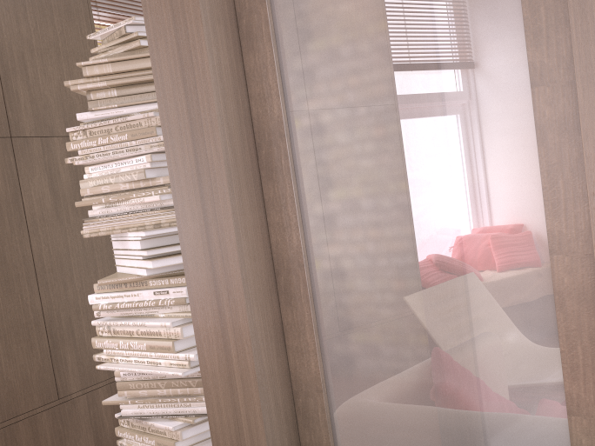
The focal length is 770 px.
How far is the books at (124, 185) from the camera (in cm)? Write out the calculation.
Opposite edges: (80, 193), (169, 179)
True size ~ 35.6 cm
Apparent size = sqrt((169 - 80)**2 + (193 - 179)**2) = 90 px
Depth = focal length * true size / apparent size = 770 * 35.6 / 90 = 304.6 cm
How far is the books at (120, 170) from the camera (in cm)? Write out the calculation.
Opposite edges: (83, 175), (166, 163)
True size ~ 33.1 cm
Apparent size = sqrt((166 - 83)**2 + (175 - 163)**2) = 84 px
Depth = focal length * true size / apparent size = 770 * 33.1 / 84 = 303.4 cm
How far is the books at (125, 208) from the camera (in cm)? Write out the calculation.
Opposite edges: (88, 214), (173, 202)
True size ~ 34.2 cm
Apparent size = sqrt((173 - 88)**2 + (214 - 202)**2) = 86 px
Depth = focal length * true size / apparent size = 770 * 34.2 / 86 = 306.2 cm
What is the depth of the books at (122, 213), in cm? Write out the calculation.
Opposite edges: (85, 218), (173, 207)
True size ~ 35.5 cm
Apparent size = sqrt((173 - 85)**2 + (218 - 207)**2) = 89 px
Depth = focal length * true size / apparent size = 770 * 35.5 / 89 = 307.1 cm
